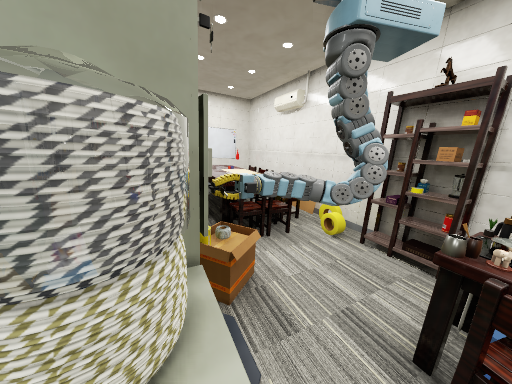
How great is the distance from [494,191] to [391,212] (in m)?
0.945

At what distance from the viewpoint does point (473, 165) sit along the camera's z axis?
5.468ft

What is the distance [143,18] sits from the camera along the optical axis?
15.01 inches

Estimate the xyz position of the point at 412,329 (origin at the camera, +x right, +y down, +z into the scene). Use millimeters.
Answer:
(1120, 984, 1354)

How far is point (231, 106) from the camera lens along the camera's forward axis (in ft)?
19.247

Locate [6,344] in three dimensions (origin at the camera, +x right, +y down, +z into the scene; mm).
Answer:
(-214, 131, 162)

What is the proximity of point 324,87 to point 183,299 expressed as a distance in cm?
405.6

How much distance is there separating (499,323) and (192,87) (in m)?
1.246

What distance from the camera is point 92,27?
35.1 centimetres

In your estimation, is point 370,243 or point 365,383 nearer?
point 365,383

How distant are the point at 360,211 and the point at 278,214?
129.9 centimetres

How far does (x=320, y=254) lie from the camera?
7.518 ft

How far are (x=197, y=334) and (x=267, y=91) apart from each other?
5.729 m

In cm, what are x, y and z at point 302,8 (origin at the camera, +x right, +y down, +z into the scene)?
(52.6, -207.4, 213.7)

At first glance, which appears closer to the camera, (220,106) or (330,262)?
(330,262)

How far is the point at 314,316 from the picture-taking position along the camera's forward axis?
1416 mm

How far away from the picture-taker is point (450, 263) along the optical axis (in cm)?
94.6

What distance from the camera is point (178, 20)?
0.408 meters

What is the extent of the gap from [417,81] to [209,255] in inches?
119.83

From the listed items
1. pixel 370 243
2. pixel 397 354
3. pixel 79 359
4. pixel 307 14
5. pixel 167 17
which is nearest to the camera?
pixel 79 359

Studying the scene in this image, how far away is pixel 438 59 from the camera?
6.890 feet

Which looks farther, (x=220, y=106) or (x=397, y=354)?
(x=220, y=106)

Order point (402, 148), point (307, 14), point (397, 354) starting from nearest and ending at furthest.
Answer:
point (397, 354) → point (307, 14) → point (402, 148)
